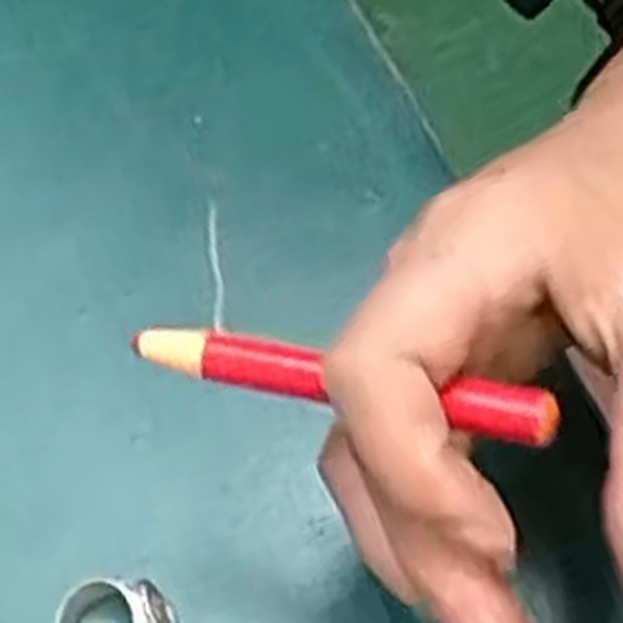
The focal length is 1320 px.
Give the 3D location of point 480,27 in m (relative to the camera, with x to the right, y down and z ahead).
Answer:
(0.151, -0.253, 1.201)

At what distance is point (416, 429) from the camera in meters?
0.20

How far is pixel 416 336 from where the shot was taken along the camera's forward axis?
20.5cm

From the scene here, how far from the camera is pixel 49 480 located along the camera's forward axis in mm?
300

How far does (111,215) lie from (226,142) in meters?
0.04

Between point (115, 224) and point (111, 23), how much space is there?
0.207ft

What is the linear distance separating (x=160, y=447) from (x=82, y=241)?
0.06 m

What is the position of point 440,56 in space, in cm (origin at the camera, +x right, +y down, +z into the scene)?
(11.6, -22.8, 120.0)

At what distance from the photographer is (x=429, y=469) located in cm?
20.2

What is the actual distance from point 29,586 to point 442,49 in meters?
0.98

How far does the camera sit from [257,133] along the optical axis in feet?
1.14

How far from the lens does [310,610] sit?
0.29 metres

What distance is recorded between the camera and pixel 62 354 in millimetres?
317

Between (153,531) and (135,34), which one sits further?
(135,34)

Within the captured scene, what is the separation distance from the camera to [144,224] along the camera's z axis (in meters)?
0.33

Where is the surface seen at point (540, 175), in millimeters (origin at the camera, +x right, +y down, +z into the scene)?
(39, -23, 226)

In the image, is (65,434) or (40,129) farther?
(40,129)

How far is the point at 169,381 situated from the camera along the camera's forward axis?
1.026ft

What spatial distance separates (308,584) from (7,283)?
0.11 metres

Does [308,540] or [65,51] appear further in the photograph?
[65,51]

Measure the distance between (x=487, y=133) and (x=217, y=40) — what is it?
83.7 centimetres
